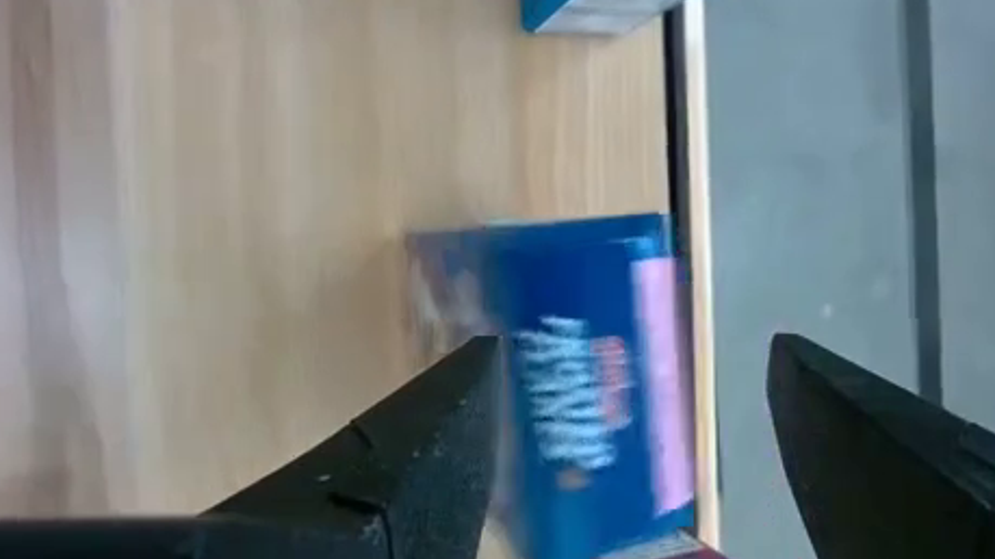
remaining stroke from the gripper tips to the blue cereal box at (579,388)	0.030 m.
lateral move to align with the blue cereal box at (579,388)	Left 0.012 m.
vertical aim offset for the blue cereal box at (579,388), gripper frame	Down 0.021 m.
